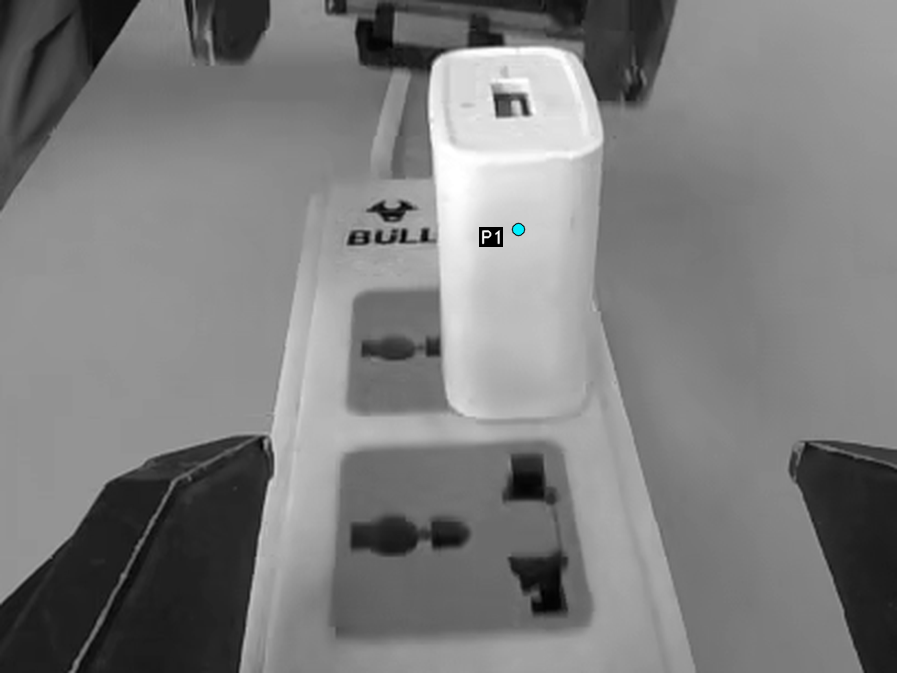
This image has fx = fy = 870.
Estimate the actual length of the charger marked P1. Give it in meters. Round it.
0.06 m
